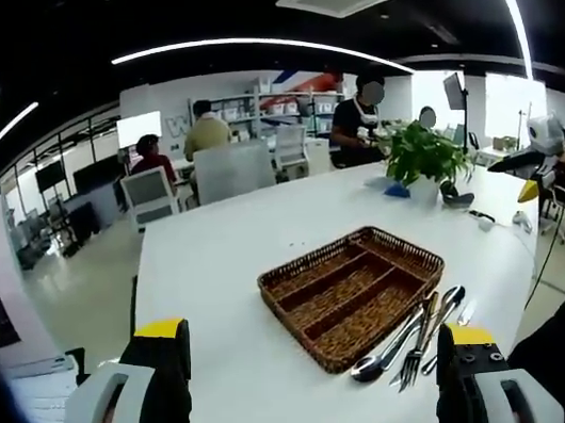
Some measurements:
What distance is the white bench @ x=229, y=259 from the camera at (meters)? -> 0.617
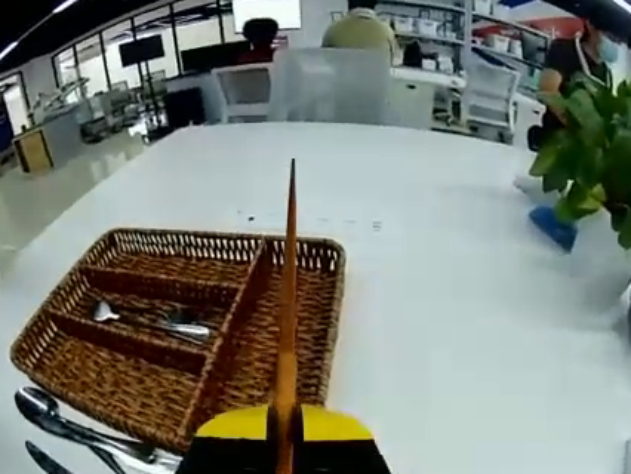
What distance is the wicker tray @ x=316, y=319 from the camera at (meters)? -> 0.328
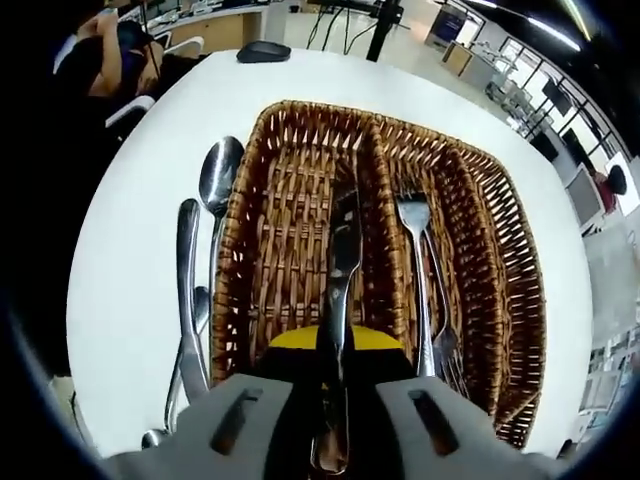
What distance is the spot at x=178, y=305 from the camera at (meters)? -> 0.113
